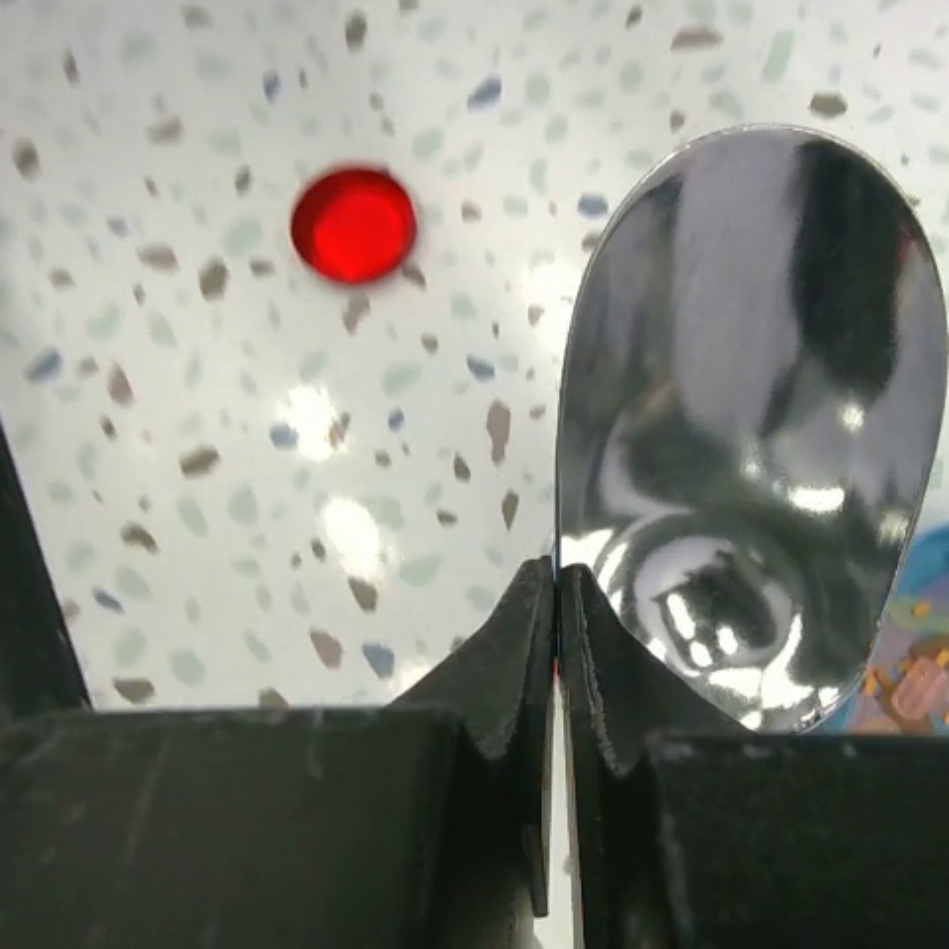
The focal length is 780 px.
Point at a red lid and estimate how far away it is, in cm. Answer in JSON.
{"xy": [354, 226], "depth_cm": 40.6}
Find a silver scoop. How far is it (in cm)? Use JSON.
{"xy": [754, 400], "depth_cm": 12.8}
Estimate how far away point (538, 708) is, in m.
0.085
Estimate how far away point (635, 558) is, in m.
0.144
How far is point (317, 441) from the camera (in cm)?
39.0
